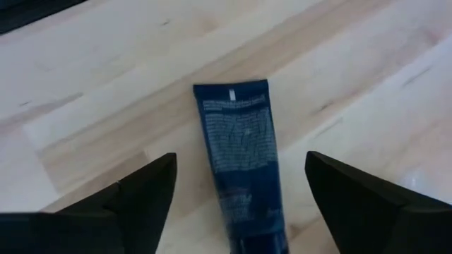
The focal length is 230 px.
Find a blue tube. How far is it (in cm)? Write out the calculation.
Location: (234, 108)
Opposite edges: (213, 172), (277, 164)
Size in pixels = √((277 - 213)² + (172 - 164)²) = 64 px
True size ≈ 3.5 cm
Distance = focal length × true size / size in pixels = 230 × 3.5 / 64 = 12.6 cm
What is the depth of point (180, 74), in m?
0.14
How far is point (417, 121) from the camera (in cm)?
15.7
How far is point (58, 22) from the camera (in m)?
0.13
